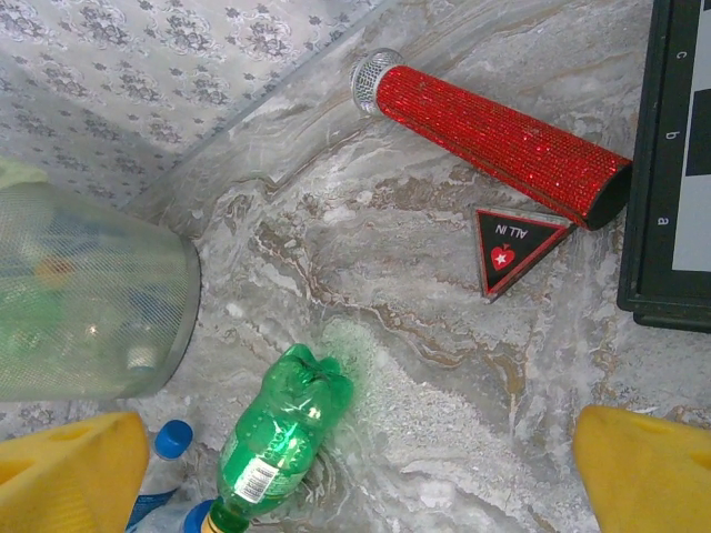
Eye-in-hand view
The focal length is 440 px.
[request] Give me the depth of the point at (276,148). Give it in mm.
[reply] 477 mm.
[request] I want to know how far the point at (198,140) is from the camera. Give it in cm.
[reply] 64.4 cm.
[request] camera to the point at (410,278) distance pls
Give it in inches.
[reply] 12.3 in.
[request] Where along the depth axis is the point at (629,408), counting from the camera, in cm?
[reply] 20.6 cm.
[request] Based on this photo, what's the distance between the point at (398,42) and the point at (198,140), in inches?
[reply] 14.8 in.
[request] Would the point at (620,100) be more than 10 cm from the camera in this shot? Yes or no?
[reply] Yes.
